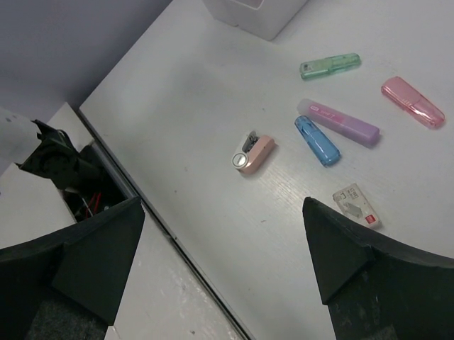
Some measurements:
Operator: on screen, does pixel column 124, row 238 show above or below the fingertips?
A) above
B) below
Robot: B) below
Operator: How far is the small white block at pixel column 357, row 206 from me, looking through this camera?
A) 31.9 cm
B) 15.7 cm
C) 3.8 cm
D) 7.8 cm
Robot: A) 31.9 cm
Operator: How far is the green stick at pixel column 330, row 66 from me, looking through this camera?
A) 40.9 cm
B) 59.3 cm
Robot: A) 40.9 cm
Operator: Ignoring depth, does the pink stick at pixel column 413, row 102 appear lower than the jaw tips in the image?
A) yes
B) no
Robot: B) no
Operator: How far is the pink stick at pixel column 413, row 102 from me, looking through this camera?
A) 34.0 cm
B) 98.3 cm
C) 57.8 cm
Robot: A) 34.0 cm
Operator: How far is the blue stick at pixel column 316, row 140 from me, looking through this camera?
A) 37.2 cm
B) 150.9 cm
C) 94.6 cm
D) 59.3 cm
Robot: A) 37.2 cm
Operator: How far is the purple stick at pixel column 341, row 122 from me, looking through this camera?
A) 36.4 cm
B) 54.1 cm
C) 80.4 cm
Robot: A) 36.4 cm
